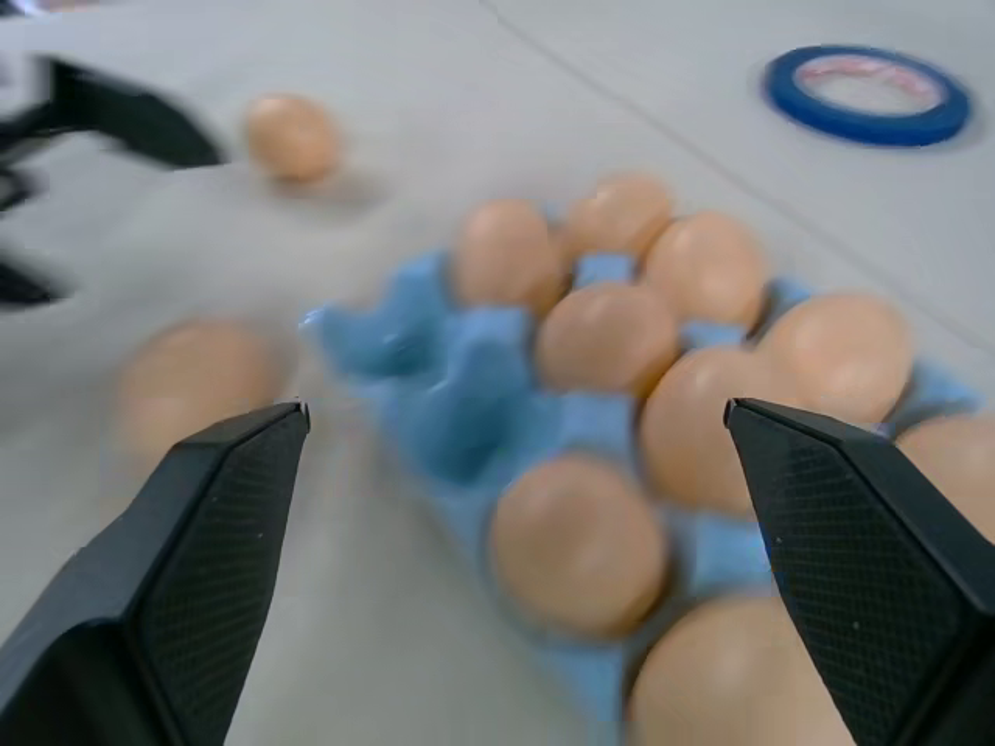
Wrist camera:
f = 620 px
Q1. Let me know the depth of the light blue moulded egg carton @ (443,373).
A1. 19.5 centimetres

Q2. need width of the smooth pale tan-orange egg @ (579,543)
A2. 3.8 centimetres

